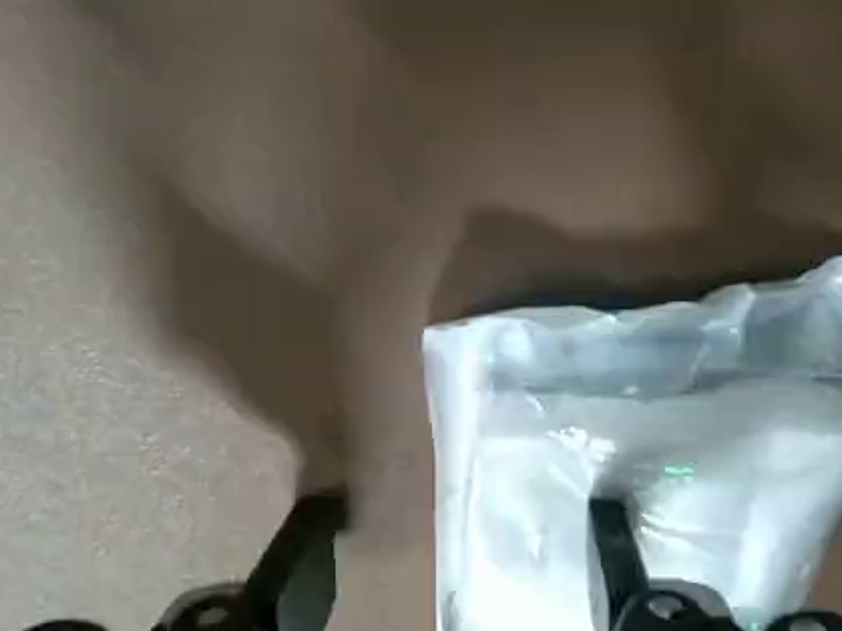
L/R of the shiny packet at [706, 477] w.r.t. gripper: right
